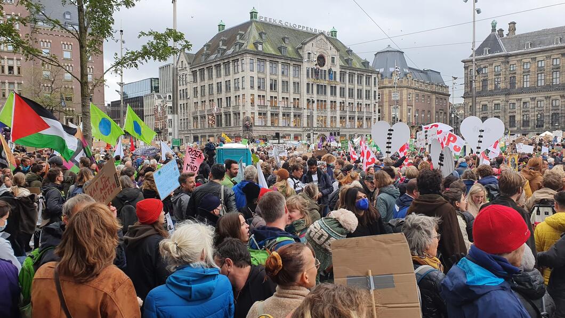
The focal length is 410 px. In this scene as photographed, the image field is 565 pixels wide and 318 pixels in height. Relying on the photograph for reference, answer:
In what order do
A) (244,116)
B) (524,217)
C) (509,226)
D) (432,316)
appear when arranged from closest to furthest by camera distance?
(509,226) < (432,316) < (524,217) < (244,116)

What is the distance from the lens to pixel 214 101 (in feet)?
232

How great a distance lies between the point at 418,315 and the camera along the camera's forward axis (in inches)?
99.6

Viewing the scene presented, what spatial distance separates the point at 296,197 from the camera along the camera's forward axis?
476 centimetres

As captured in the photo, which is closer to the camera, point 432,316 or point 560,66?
point 432,316

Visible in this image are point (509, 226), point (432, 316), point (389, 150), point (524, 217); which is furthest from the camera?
point (389, 150)

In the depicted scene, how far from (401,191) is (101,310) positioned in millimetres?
5946

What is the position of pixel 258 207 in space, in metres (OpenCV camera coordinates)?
(-0.25, 0.49, 4.18)

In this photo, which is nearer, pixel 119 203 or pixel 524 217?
pixel 524 217

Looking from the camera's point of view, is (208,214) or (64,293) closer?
(64,293)

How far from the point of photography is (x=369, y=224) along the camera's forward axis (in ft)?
14.9

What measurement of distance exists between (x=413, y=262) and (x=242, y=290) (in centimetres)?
143

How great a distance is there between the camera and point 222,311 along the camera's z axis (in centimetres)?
282

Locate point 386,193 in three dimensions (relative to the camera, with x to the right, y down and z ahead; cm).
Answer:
(154, 52, 606)

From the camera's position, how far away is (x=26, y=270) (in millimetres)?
3066

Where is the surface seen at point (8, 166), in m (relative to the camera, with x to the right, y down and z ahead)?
(-5.55, 0.15, 8.30)

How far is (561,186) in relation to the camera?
221 inches

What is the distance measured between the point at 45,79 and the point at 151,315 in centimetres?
4788

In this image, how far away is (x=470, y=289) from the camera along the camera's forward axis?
94.2 inches

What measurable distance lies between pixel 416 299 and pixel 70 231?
2.24m

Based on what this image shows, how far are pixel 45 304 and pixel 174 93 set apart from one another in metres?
19.2

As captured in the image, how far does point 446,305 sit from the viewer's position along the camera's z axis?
275cm

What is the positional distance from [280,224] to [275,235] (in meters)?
0.22
